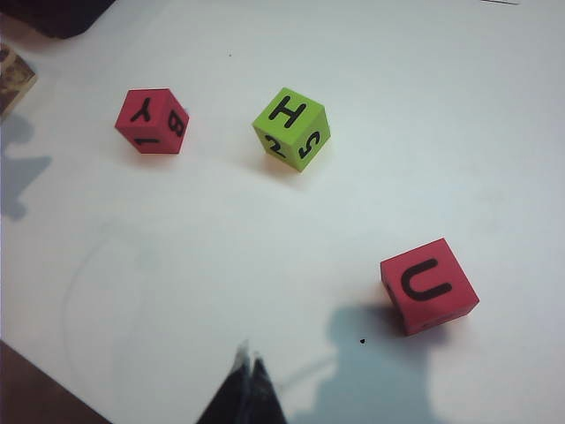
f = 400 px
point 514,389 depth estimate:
288 mm
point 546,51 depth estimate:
399 mm
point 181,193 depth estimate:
429 mm
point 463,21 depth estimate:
439 mm
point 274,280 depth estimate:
363 mm
